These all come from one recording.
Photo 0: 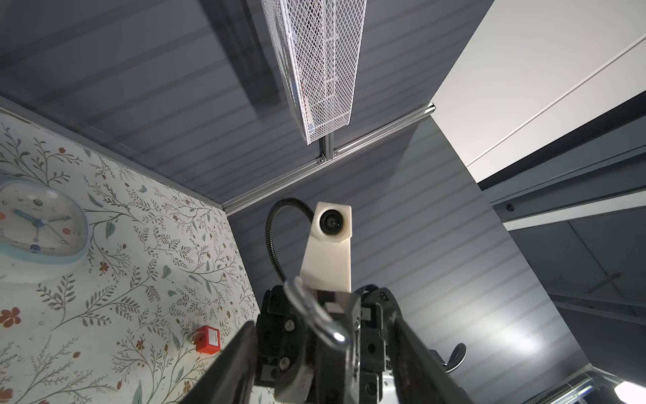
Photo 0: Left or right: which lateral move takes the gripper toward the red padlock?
left

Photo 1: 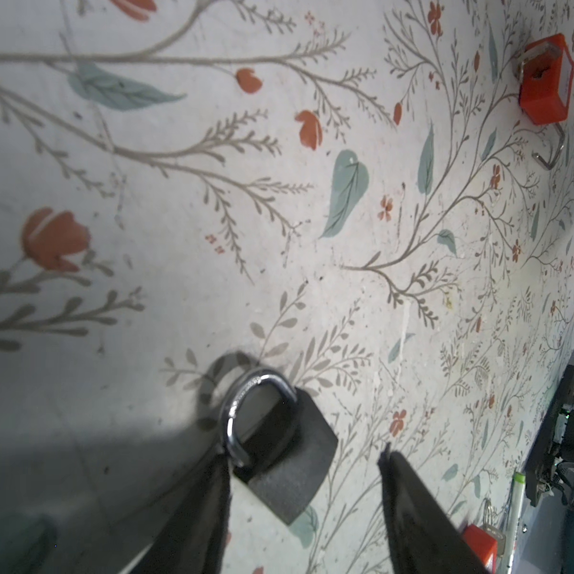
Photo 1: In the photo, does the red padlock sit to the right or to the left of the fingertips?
right

